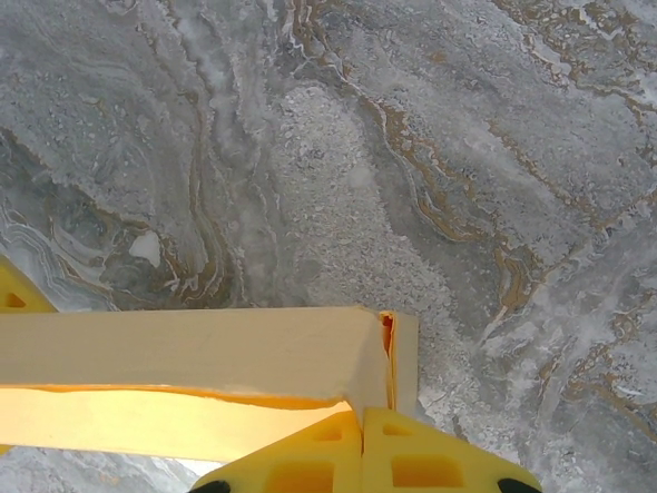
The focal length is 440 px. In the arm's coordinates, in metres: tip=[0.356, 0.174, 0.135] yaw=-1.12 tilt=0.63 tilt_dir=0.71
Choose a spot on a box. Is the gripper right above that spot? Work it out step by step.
Box: at (189, 354)
Going straight down, the gripper lands at: (407, 382)
Error right in the image ≈ -0.044 m
Error up in the image ≈ 0.017 m
Image right, in the arm's axes = (cos(yaw), sin(yaw)) = (cos(-1.12), sin(-1.12)) = (0.436, -0.900)
Image up, in the arm's axes = (-sin(yaw), cos(yaw)) = (0.900, 0.436)
Move = error right * image right + error up * image up = -0.044 * (0.436, -0.900) + 0.017 * (0.900, 0.436) = (-0.004, 0.047) m
Target = tip + move = (0.356, 0.174) + (-0.004, 0.047) = (0.352, 0.221) m
Distance to move = sqrt((-0.004)^2 + 0.047^2) = 0.047 m
Lined up (within 0.02 m)? 0.047 >= 0.02, so no
